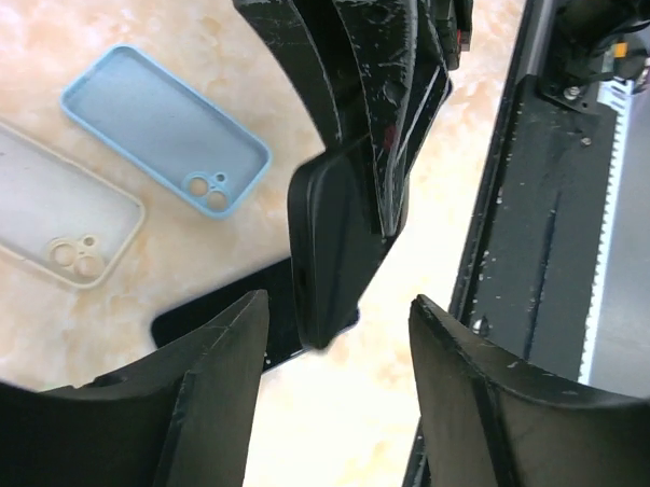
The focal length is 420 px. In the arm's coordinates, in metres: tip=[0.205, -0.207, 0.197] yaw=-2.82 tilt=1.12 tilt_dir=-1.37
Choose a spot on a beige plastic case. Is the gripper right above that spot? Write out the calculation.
Beige plastic case: pixel (55, 216)
Where the gripper would land: (335, 305)
Error right in the image ≈ -0.169 m
Error up in the image ≈ 0.081 m
Image right, in the arm's axes = (cos(yaw), sin(yaw)) = (cos(-2.82), sin(-2.82)) = (-0.949, -0.316)
Image up, in the arm's axes = (-sin(yaw), cos(yaw)) = (0.316, -0.949)
Move = error right · image right + error up · image up = -0.169 · (-0.949, -0.316) + 0.081 · (0.316, -0.949) = (0.186, -0.023) m
Target = tip + move = (0.205, -0.207) + (0.186, -0.023) = (0.391, -0.230) m
Distance to move = √(0.186² + (-0.023)²) = 0.187 m
Lined up (within 0.02 m)? 0.187 ≥ 0.02, so no
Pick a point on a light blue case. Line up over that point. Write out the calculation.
Light blue case: pixel (127, 100)
Where the gripper would land: (335, 305)
Error right in the image ≈ -0.129 m
Error up in the image ≈ 0.177 m
Image right, in the arm's axes = (cos(yaw), sin(yaw)) = (cos(-2.82), sin(-2.82)) = (-0.949, -0.316)
Image up, in the arm's axes = (-sin(yaw), cos(yaw)) = (0.316, -0.949)
Move = error right · image right + error up · image up = -0.129 · (-0.949, -0.316) + 0.177 · (0.316, -0.949) = (0.178, -0.127) m
Target = tip + move = (0.205, -0.207) + (0.178, -0.127) = (0.383, -0.334) m
Distance to move = √(0.178² + (-0.127)²) = 0.219 m
Lined up before moving (within 0.02 m)? 0.219 ≥ 0.02, so no
